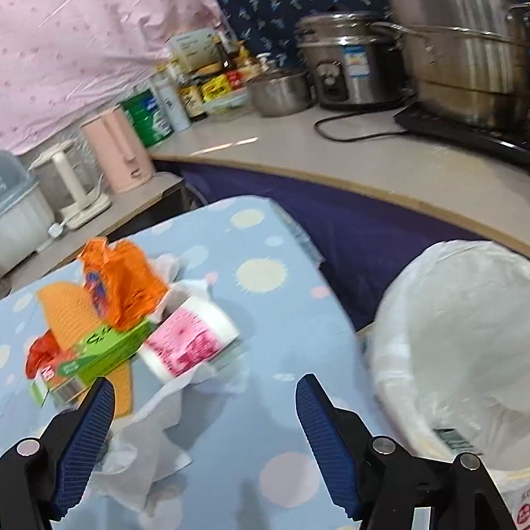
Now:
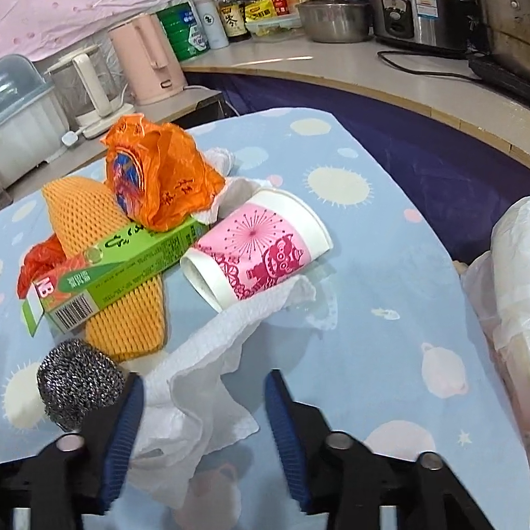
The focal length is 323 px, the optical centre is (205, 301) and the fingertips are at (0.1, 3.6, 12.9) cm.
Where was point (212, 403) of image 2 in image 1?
[157, 445]
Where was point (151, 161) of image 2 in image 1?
[113, 279]
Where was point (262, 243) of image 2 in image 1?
[187, 339]
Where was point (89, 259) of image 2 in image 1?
[76, 352]
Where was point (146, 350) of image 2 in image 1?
[118, 415]
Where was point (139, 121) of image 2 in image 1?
[102, 247]
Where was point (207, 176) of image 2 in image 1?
[154, 286]
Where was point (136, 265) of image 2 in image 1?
[109, 355]
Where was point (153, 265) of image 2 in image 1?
[122, 354]
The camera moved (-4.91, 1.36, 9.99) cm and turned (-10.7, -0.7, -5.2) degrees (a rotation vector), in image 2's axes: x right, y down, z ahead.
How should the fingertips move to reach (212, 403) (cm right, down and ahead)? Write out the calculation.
Same point in image 1: (157, 445)
Lens distortion: too large to triangulate
Depth by eye ≈ 14.6 cm
Right of the camera ≈ 0.3 cm
Down from the camera ≈ 4.8 cm
From the fingertips = (right, down, depth) − fingertips = (0.3, 4.8, 14.6) − (0.1, 3.6, 12.9) = (0.2, 1.2, 1.7) cm
Would the fingertips close on that exact spot? maybe
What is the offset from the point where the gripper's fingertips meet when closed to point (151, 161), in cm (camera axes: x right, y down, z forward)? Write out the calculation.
Same point in image 1: (113, 279)
Lens distortion: too large to triangulate
Depth by eye ≈ 22.9 cm
Right of the camera ≈ -4.1 cm
Down from the camera ≈ -10.8 cm
From the fingertips = (right, down, depth) − fingertips = (-4.1, -10.8, 22.9) − (0.1, 3.6, 12.9) = (-4.2, -14.4, 10.0) cm
Would the fingertips close on that exact spot? no
